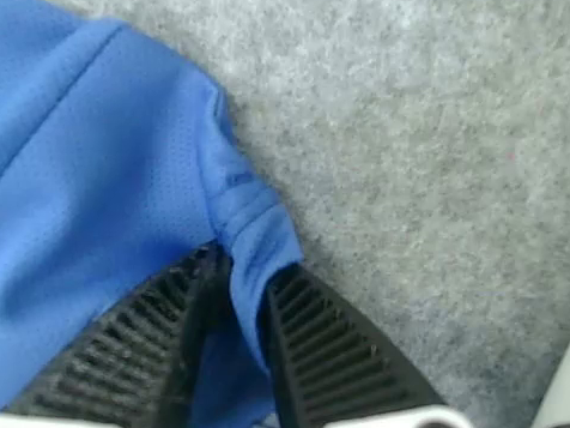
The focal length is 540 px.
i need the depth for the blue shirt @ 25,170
124 millimetres.
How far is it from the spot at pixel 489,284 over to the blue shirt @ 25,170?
114 millimetres.
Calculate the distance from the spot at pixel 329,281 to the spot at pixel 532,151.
57 millimetres.
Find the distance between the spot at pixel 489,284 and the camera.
135 millimetres.
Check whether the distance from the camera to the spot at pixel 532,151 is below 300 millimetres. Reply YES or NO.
YES.
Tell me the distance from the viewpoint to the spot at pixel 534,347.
139 millimetres.
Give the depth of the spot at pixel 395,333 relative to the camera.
139 millimetres.
